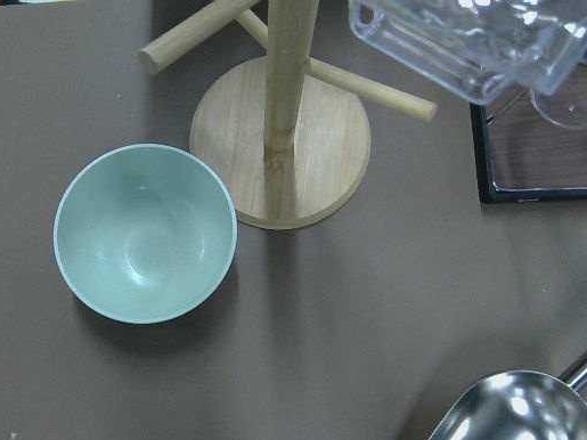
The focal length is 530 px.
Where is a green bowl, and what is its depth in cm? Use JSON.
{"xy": [145, 234], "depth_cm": 43.8}
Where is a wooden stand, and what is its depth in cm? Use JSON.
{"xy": [282, 124], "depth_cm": 38.5}
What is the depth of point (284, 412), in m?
0.418
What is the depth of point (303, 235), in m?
0.440
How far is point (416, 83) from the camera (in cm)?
45.9
